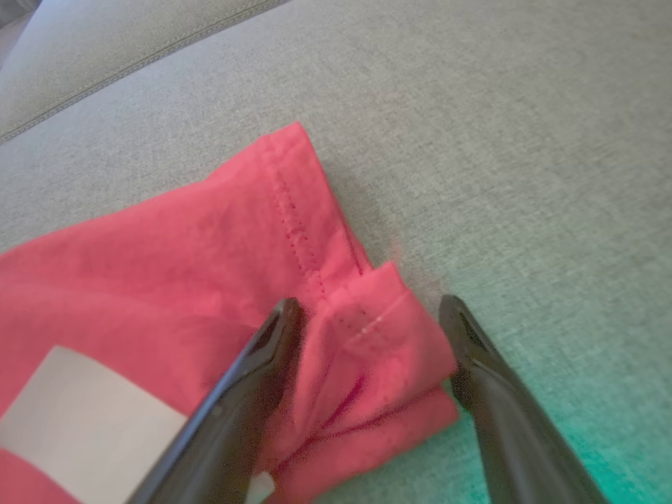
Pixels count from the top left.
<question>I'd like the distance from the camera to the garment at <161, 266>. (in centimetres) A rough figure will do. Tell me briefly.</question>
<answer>The garment at <161, 266> has a depth from the camera of 11 cm.</answer>
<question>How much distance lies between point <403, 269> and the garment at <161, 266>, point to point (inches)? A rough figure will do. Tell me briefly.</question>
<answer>distance from point <403, 269> to the garment at <161, 266> is roughly 3 in</answer>
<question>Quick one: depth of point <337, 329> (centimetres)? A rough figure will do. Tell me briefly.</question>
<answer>Point <337, 329> sits 9 cm from the camera.</answer>
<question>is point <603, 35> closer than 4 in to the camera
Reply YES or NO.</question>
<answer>NO</answer>
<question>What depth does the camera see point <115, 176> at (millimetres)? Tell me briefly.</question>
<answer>The distance between the lens and point <115, 176> is 174 mm.</answer>
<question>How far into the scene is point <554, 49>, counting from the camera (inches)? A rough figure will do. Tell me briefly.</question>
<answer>Point <554, 49> is at a depth of 6 in.</answer>
